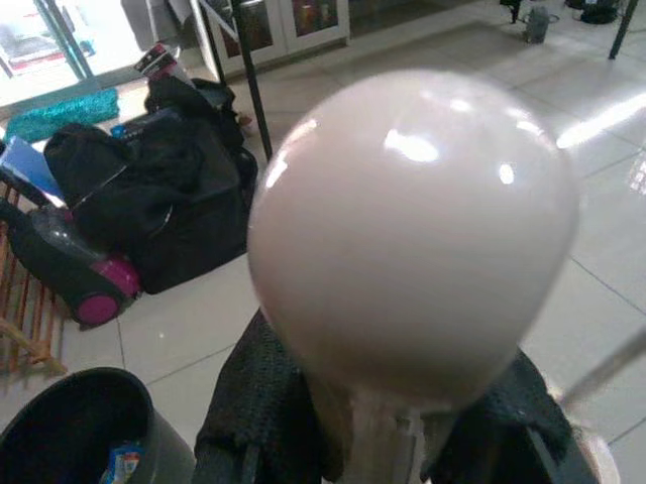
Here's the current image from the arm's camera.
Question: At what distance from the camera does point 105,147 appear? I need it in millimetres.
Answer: ~987 mm

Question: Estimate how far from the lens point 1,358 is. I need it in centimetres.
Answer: ~99.8 cm

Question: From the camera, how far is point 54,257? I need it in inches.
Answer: ~36.1 in

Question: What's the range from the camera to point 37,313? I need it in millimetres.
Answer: ~990 mm

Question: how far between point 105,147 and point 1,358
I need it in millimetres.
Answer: ~572 mm

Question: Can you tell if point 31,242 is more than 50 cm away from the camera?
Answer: yes

